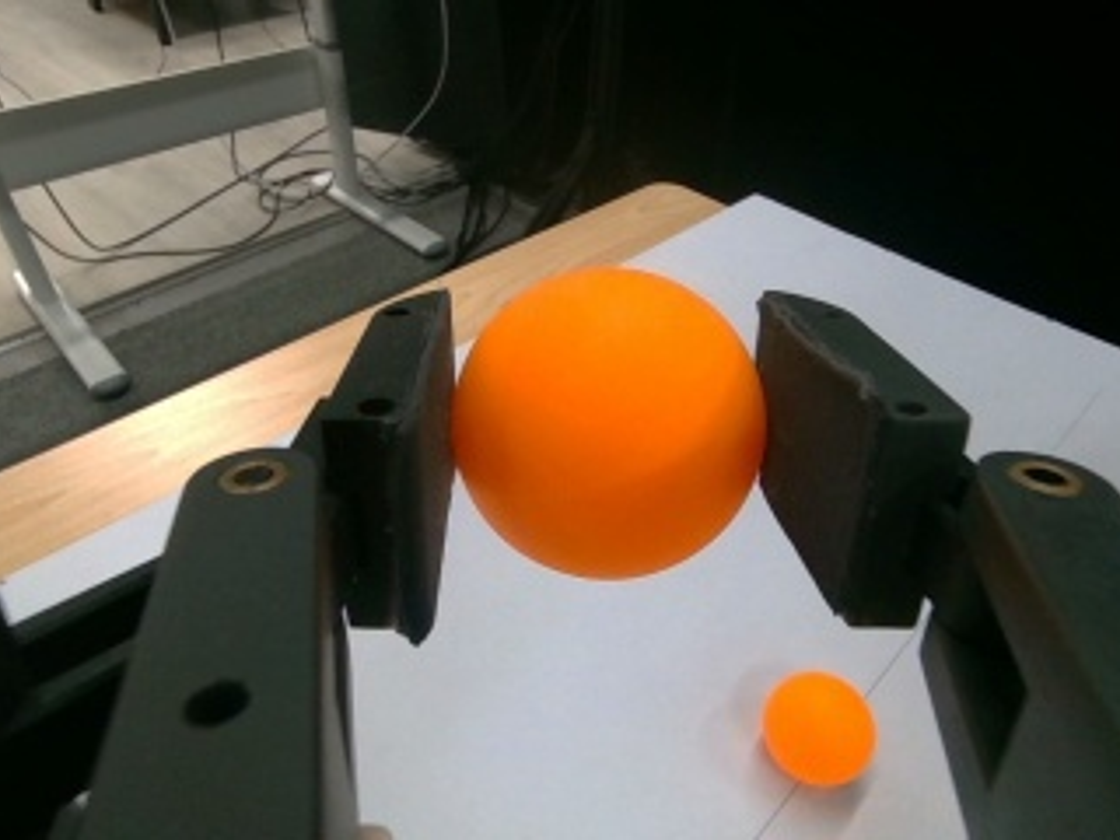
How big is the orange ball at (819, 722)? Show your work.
Real span ≈ 3.8 cm
Edges: (819, 673), (819, 785)
Span in pixels = 785 - 673 = 112 px
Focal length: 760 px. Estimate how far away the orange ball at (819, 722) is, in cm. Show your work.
Depth = focal length · real span / span in pixels = 760 · 3.8 / 112 = 25.8 cm
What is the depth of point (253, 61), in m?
1.728
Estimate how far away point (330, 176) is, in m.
2.170
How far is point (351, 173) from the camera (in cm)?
204.5
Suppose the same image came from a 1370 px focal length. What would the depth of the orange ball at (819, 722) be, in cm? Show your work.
Depth = focal length · real span / span in pixels = 1370 · 3.8 / 112 = 46.5 cm
